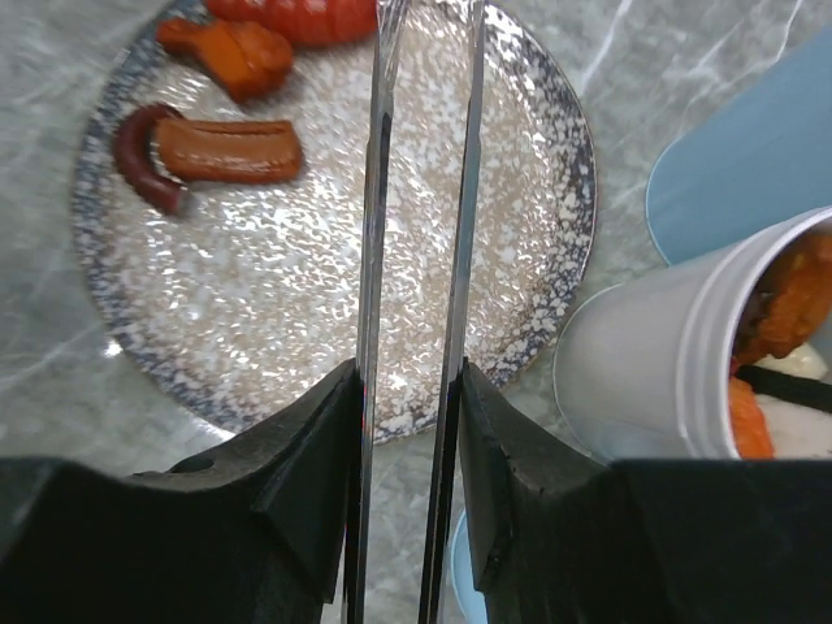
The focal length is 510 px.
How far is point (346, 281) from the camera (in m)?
0.277
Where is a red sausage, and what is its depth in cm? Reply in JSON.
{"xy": [157, 189], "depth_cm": 26.0}
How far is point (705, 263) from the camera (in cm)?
17.0
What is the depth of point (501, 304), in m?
0.278
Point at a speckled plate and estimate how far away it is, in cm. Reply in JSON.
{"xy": [229, 299], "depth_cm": 27.2}
